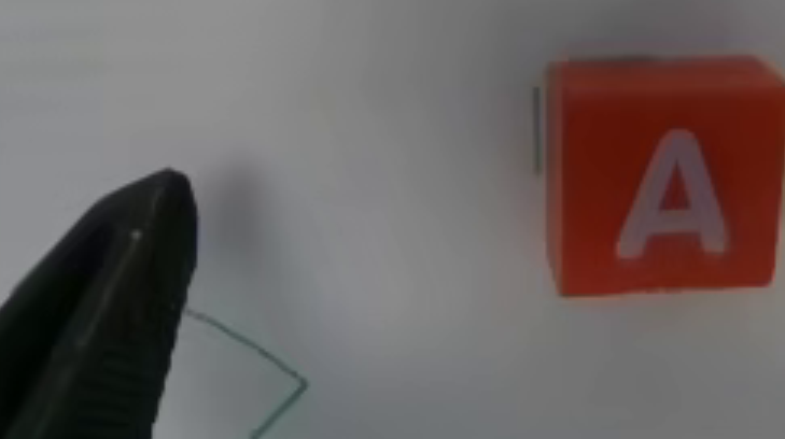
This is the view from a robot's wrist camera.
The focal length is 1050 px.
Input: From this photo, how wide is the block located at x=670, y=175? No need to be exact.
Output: About 3 centimeters
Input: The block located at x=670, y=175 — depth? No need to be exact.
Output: About 13 centimeters
